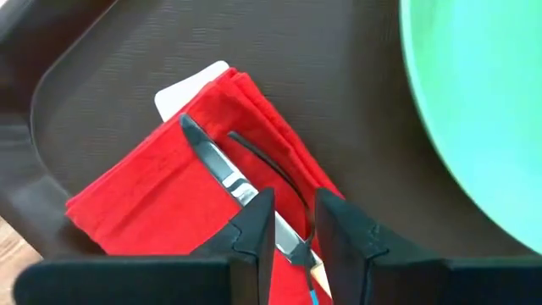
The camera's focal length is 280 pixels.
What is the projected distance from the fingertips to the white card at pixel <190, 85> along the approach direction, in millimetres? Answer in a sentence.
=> The along-axis distance from the fingertips to the white card at pixel <190, 85> works out to 61 mm.
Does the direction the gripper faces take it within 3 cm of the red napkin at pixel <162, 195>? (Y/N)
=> N
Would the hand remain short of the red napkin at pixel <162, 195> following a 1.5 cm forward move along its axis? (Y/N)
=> Y
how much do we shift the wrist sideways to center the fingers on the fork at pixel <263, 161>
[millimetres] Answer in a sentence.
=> The arm's lateral step to align the jaws with the fork at pixel <263, 161> is 15 mm to the left.
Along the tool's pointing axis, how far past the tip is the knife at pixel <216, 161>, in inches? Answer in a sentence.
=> Moving straight along its axis, the tool tip reaches the level of the knife at pixel <216, 161> after 1.5 in.
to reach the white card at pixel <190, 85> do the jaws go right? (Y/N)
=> N
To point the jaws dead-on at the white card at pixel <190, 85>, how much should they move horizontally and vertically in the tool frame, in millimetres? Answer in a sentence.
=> Aligning the claw with the white card at pixel <190, 85> in the gripper's own frame takes 56 mm to the left and 39 mm up.
